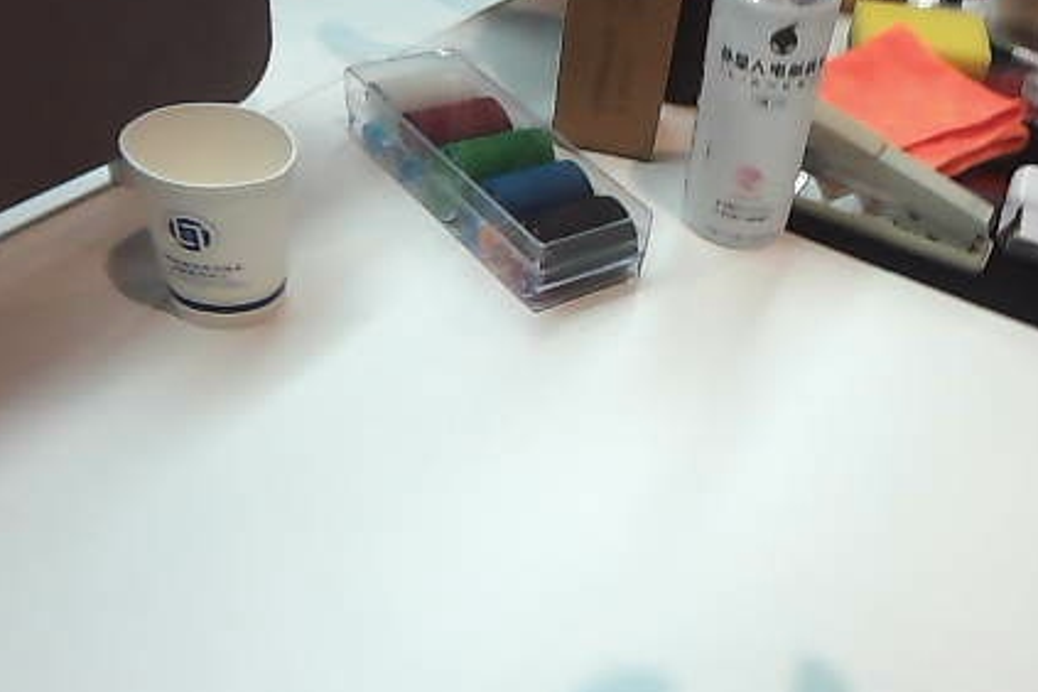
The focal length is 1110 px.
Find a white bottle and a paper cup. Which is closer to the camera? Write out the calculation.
White bottle: at (774, 3), depth ≈ 56.4 cm
Paper cup: at (207, 163), depth ≈ 50.8 cm
Comparison: 50.8 < 56.4
Closer: paper cup
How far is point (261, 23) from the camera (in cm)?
64.0
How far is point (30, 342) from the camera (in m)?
0.512
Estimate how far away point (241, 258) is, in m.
0.515
